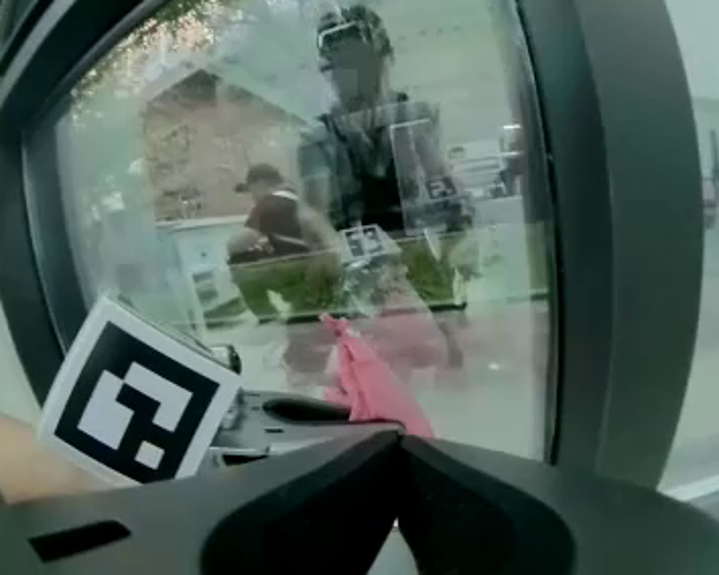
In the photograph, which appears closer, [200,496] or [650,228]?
[200,496]

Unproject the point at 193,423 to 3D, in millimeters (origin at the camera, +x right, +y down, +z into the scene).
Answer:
(-64, 52, 107)

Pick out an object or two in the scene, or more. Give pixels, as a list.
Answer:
- cloth [378, 380]

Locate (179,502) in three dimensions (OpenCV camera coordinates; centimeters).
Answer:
(-4.1, 4.7, 5.6)

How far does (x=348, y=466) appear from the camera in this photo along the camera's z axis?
0.267 feet

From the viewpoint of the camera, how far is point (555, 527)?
4.4 centimetres

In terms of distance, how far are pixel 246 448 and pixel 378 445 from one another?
6.4 centimetres

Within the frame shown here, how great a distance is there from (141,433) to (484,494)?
0.119 m

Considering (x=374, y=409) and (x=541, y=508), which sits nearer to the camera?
(x=541, y=508)

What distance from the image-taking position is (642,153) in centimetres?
11.9

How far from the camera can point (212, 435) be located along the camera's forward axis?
4.25 inches

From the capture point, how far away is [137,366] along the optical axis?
0.334 feet

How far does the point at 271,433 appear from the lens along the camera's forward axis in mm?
139

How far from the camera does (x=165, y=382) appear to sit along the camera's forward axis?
0.346 ft

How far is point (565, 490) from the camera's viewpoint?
0.176 ft

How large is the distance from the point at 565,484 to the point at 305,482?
0.064 m

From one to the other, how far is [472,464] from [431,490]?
1.7 centimetres

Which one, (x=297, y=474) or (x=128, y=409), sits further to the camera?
(x=128, y=409)
